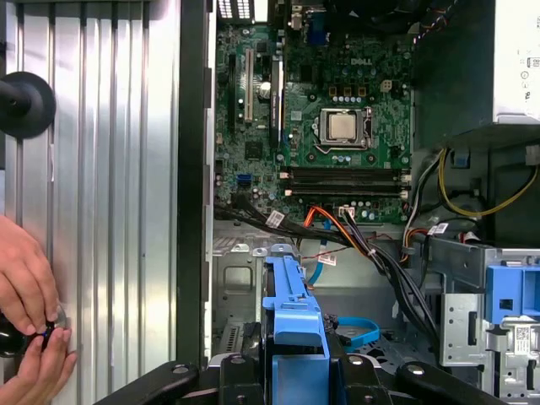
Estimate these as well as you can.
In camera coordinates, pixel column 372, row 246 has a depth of 366 mm.
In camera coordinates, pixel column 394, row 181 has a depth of 409 mm.
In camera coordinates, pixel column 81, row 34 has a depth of 425 mm.
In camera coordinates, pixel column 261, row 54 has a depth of 411 mm.
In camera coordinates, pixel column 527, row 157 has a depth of 349 mm.
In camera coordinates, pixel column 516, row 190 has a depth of 377 mm.
